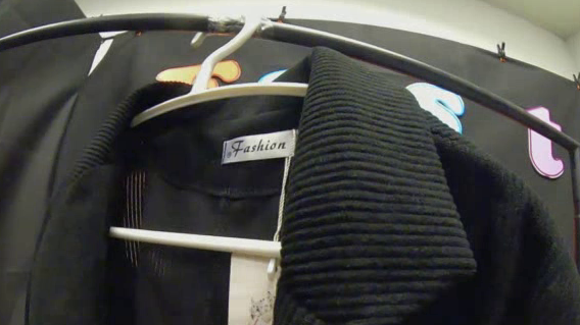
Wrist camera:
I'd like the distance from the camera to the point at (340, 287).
I'd estimate 8.0 centimetres.
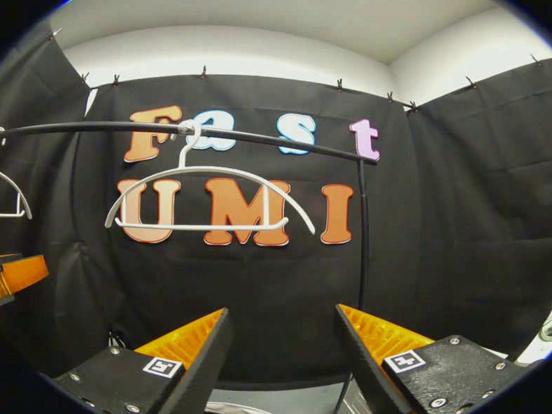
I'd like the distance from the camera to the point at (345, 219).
I'd estimate 105.6 centimetres.
